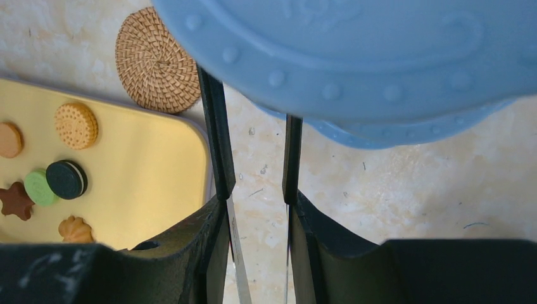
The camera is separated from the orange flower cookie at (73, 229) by 32.3 centimetres.
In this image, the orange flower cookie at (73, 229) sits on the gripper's left.
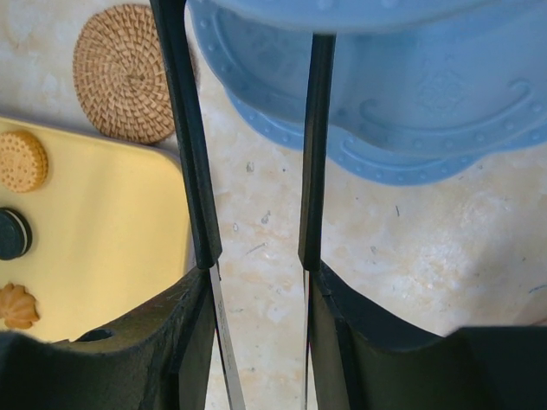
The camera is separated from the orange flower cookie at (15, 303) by 33.1 centimetres.
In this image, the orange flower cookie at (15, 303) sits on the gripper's left.
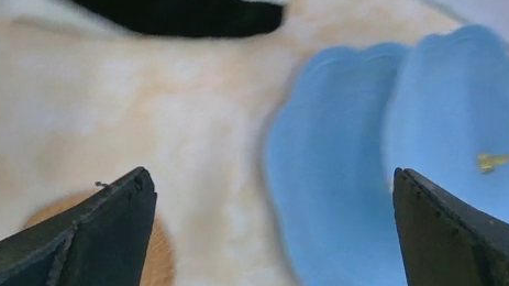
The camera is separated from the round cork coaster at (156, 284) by 30.7 centimetres.
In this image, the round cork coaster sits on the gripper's left.
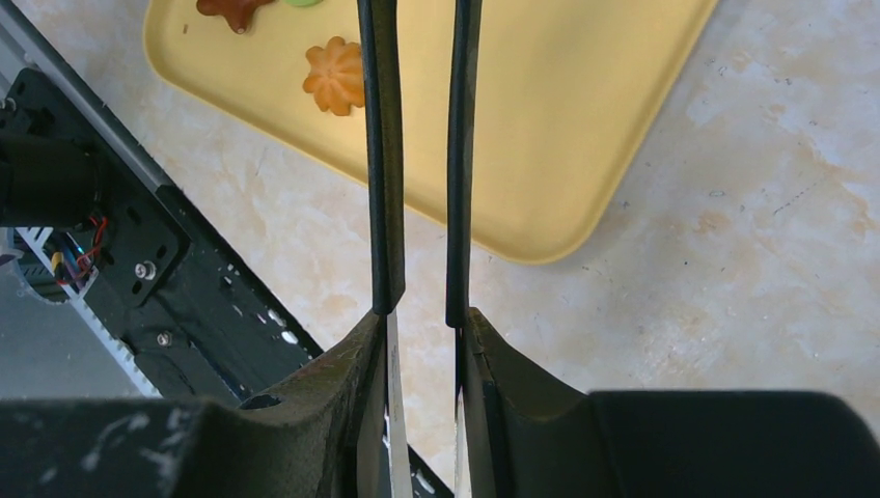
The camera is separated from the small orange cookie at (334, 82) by 26.3 centimetres.
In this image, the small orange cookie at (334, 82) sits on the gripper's left.
